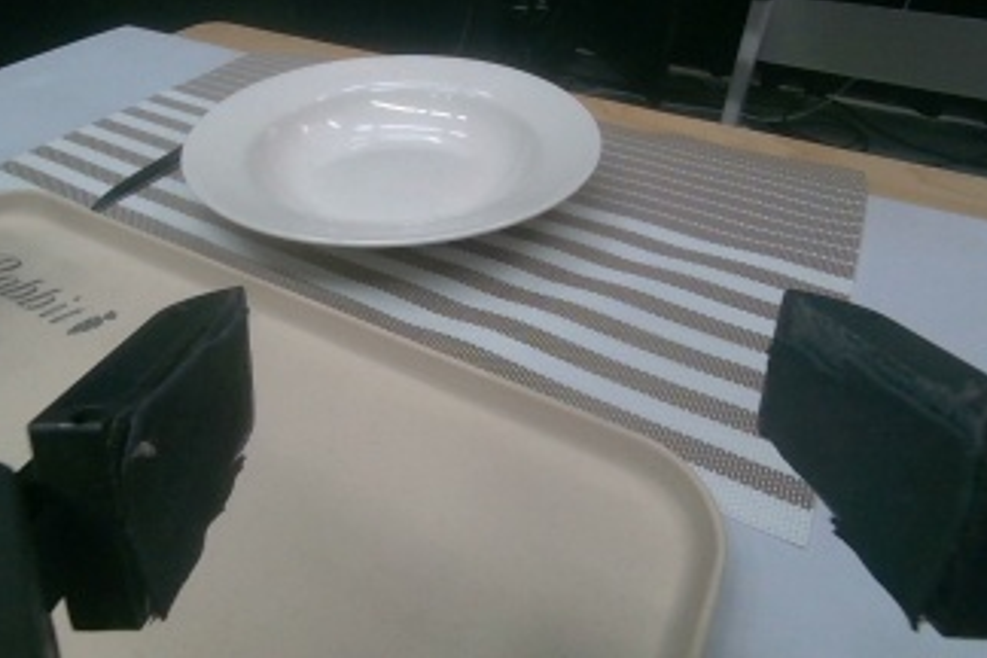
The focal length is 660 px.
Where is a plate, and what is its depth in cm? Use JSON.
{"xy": [385, 150], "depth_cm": 38.6}
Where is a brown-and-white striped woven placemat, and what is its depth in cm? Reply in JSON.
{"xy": [604, 303], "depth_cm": 28.8}
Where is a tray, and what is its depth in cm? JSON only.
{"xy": [458, 522], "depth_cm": 20.5}
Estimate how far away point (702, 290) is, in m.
0.294
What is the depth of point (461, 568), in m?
0.194
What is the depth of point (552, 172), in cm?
32.2
